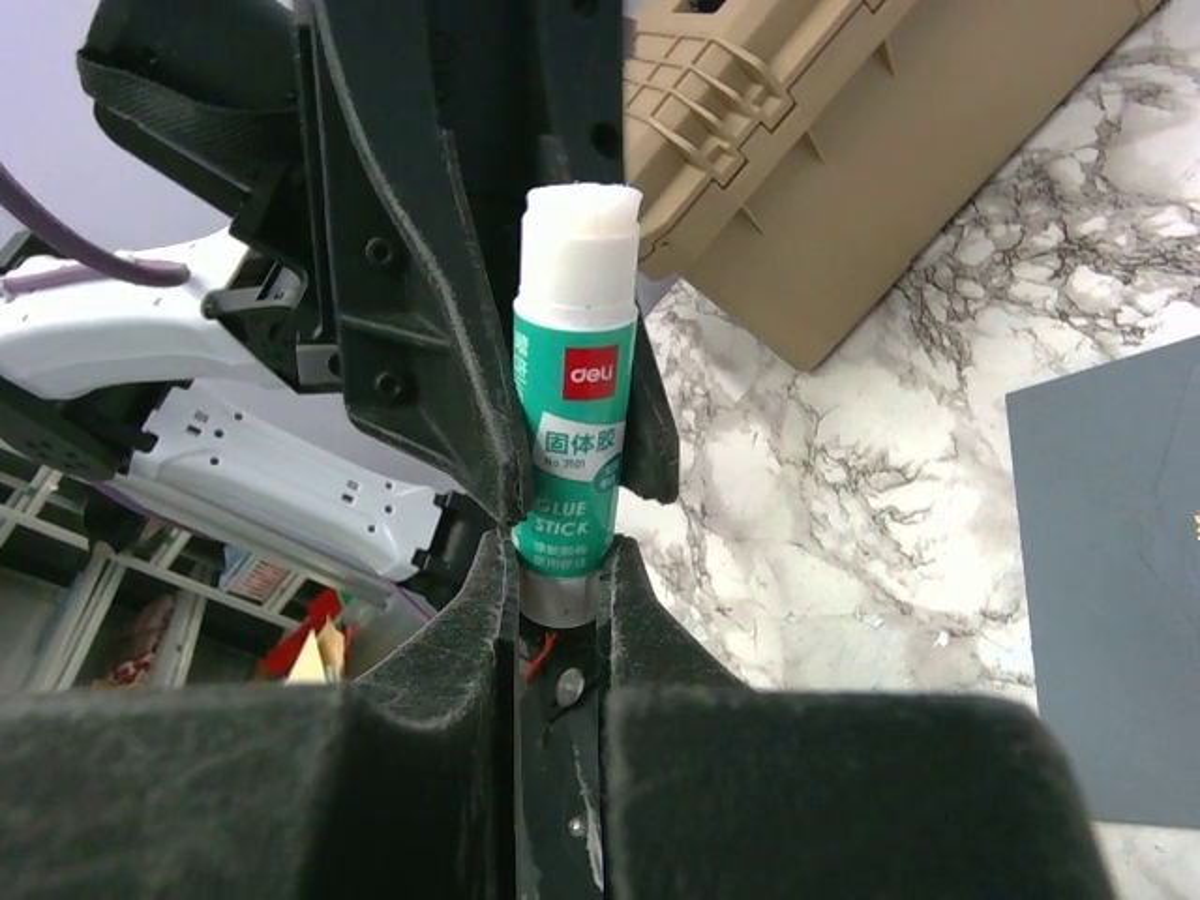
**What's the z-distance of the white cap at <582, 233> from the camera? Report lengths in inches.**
4.0 in.

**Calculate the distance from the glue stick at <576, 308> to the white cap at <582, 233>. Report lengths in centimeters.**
1.1 cm.

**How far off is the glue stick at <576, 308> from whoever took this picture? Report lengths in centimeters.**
10.6 cm.

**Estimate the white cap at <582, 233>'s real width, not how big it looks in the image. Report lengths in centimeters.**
1.7 cm.

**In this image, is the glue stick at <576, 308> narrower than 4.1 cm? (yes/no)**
Yes.

